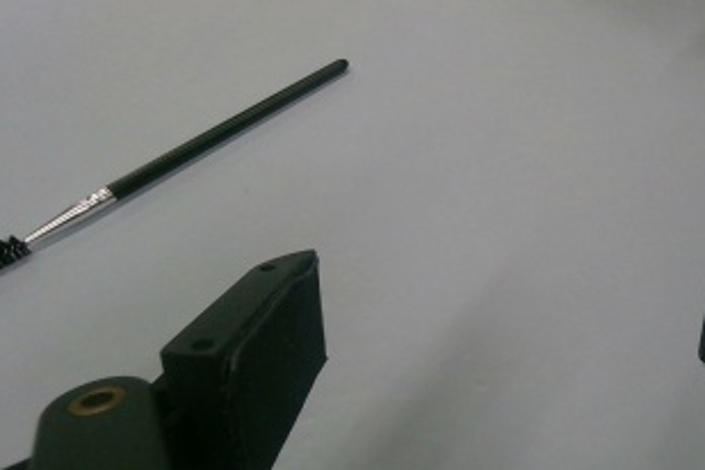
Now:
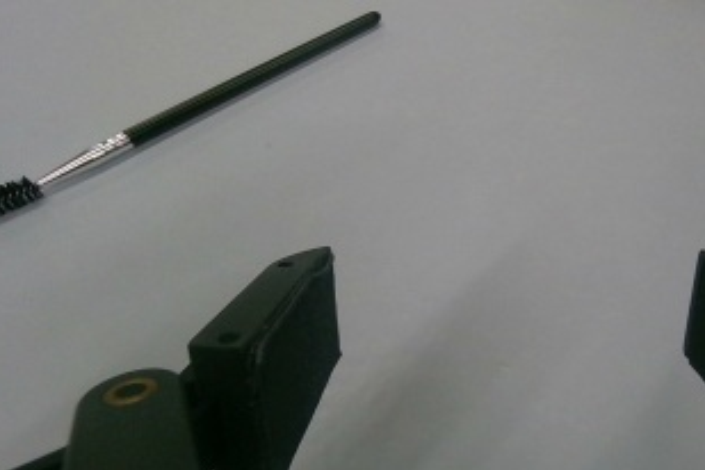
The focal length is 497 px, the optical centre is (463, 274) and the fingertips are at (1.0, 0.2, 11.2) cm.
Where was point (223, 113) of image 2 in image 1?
[201, 163]
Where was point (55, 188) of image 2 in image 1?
[41, 244]
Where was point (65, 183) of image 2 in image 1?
[50, 240]
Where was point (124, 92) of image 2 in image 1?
[106, 149]
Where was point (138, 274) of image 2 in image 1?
[124, 322]
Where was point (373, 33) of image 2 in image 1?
[342, 78]
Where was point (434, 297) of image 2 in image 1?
[422, 320]
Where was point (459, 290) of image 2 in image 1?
[446, 313]
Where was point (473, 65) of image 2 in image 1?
[440, 101]
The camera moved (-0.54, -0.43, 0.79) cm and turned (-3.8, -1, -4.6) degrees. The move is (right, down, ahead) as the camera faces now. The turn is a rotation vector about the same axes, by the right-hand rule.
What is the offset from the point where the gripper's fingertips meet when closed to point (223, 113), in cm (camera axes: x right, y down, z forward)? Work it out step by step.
In image 1: (201, 163)
Lens distortion: small
Without the rotation = (201, 163) rotated by (3.8, 1, 4.6) degrees = (218, 108)
Parallax in x = 218 − 223 = -5 px, too small to triangulate
Estimated depth ≈ 18.5 cm
Right of the camera = (x − centre x) × depth / focal length = (223 − 463) × 18.5 / 497 = -8.9 cm
Down from the camera = (y − centre y) × depth / focal length = (113 − 274) × 18.5 / 497 = -6.0 cm
From the fingertips = (right, down, depth) − fingertips = (-8.9, -6.0, 18.5) − (1.0, 0.2, 11.2) = (-9.9, -6.2, 7.3) cm
Is that point where the fingertips would close? no
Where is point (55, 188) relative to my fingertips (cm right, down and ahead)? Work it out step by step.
In image 1: (41, 244)
Lens distortion: small, but the point shifts too little to triangulate reliably
Estimated depth ≈ 16.1 cm
Right of the camera ≈ -13.4 cm
Down from the camera ≈ -2.8 cm
From the fingertips = (right, down, depth) − fingertips = (-13.4, -2.8, 16.1) − (1.0, 0.2, 11.2) = (-14.4, -3.0, 4.9) cm
Is that point where the fingertips would close? no
